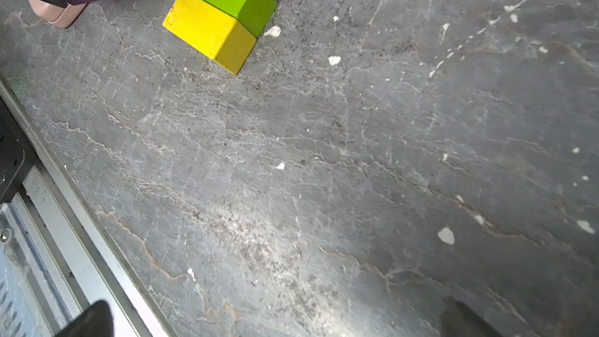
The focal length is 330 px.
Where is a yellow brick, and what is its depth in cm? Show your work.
Position in the image: (207, 28)
Edges: (173, 6), (247, 55)
Span in pixels = sqrt((247 - 173)^2 + (55 - 6)^2) = 89 px
Physical span ≈ 6.4 cm
Depth = focal length * physical span / span in pixels = 330 * 6.4 / 89 = 23.7 cm
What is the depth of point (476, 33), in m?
0.181
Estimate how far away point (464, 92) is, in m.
0.177
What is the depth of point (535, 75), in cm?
16.6
